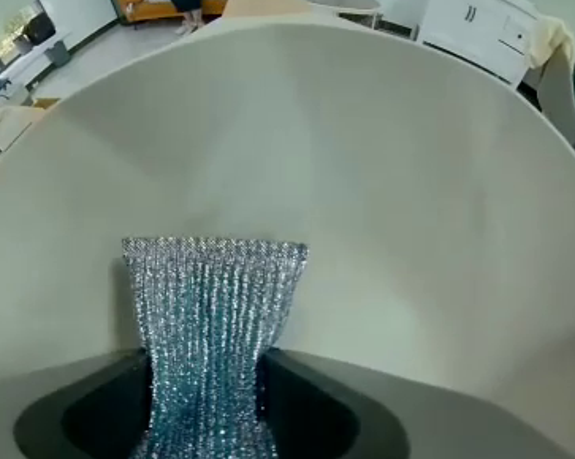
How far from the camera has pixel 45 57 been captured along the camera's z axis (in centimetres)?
152.2

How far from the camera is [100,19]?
193.6 centimetres

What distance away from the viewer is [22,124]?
606 mm

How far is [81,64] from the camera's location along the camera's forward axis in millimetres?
1721

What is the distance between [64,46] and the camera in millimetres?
1632

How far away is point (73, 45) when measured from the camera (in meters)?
1.796

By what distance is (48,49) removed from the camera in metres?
1.488

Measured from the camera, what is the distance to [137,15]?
1801 mm
